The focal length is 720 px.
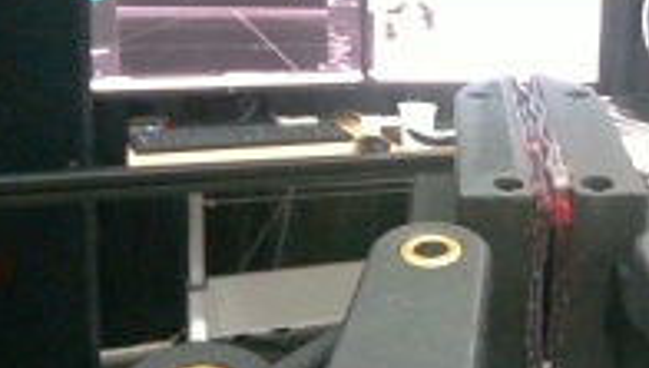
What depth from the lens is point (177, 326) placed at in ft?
6.873

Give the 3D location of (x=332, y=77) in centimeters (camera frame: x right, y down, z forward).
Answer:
(2.2, -23.7, 160.5)

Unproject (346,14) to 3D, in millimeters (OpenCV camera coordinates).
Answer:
(50, -374, 1579)

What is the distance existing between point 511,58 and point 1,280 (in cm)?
127.2

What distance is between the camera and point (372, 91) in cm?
169.9

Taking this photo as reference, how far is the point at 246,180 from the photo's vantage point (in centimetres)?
109.7

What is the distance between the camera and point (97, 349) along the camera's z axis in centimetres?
161.0

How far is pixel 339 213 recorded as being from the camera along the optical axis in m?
1.972

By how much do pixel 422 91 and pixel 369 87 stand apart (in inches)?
5.55

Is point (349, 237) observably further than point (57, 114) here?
Yes

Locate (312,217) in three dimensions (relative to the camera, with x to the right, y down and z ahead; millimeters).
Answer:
(-23, 85, 1953)

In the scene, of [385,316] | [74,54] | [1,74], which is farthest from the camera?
[1,74]

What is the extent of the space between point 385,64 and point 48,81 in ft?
2.259

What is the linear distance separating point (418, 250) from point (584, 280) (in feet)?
0.070

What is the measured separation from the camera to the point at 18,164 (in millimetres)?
1608

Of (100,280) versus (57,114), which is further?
(100,280)

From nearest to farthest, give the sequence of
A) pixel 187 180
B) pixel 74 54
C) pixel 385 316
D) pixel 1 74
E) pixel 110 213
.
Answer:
pixel 385 316 → pixel 187 180 → pixel 74 54 → pixel 1 74 → pixel 110 213

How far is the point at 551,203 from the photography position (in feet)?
0.266

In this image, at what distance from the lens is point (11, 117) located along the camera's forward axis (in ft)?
5.232

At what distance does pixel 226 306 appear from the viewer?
5.523ft

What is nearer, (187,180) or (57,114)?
(187,180)

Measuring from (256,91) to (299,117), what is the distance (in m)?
0.112

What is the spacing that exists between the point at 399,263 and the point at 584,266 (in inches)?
0.95
